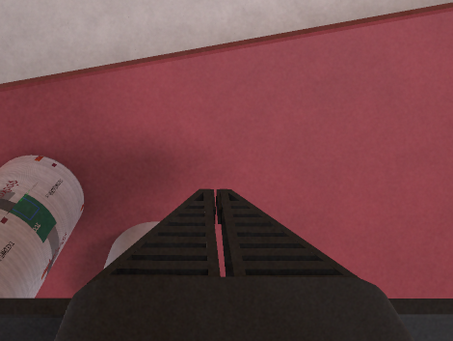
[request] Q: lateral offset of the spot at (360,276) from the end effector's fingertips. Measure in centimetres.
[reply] Probably 12.5 cm to the right.
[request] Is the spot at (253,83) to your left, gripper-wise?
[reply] Nope
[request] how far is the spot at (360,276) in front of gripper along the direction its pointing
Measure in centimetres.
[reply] 9.1 cm more.
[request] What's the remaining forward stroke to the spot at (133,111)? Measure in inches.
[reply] 3.9 in or so.
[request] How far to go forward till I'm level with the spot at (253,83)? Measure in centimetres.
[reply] Close to 9.9 cm.
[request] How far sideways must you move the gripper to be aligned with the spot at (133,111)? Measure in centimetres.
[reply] Close to 5.0 cm to the left.
